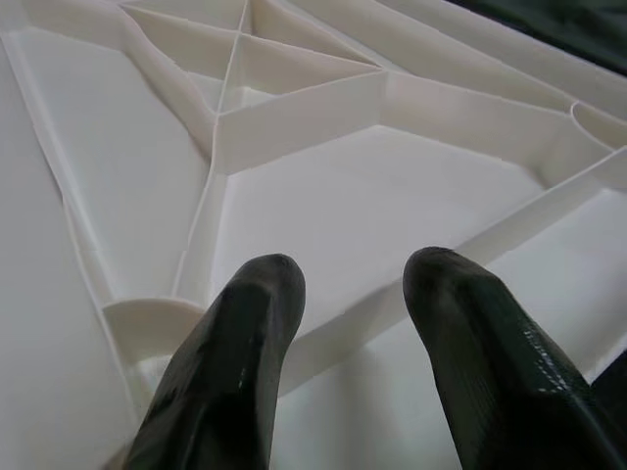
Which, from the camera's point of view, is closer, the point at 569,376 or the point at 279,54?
the point at 569,376

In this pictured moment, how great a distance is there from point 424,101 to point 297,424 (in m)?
0.178

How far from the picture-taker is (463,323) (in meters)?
0.070

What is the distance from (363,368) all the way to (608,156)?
0.156 metres

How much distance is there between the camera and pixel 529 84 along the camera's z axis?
22.6cm

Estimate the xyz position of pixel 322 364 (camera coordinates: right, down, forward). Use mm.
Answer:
(1, 39, 121)

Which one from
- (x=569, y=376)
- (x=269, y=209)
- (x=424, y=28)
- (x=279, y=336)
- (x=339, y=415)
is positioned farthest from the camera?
(x=424, y=28)

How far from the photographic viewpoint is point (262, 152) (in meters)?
0.191

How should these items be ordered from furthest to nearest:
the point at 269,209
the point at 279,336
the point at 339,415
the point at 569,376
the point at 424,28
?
the point at 424,28 → the point at 269,209 → the point at 339,415 → the point at 279,336 → the point at 569,376

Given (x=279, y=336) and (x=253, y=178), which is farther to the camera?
(x=253, y=178)

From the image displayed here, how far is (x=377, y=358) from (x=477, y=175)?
0.123m

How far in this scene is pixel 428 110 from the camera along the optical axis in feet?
0.724

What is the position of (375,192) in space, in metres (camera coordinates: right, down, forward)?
(0.027, -0.020, 0.190)

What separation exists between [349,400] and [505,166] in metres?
0.156

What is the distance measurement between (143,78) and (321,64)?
0.350 feet

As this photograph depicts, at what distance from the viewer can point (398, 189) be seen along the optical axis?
192mm

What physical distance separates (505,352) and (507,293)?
1.5cm

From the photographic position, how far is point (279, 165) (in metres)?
0.196

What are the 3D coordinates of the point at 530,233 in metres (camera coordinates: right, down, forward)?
(0.091, 0.000, 0.172)

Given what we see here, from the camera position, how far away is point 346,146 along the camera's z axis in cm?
21.5

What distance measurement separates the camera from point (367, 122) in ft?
0.745

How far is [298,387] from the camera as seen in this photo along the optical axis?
0.118m

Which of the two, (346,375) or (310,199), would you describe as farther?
(310,199)
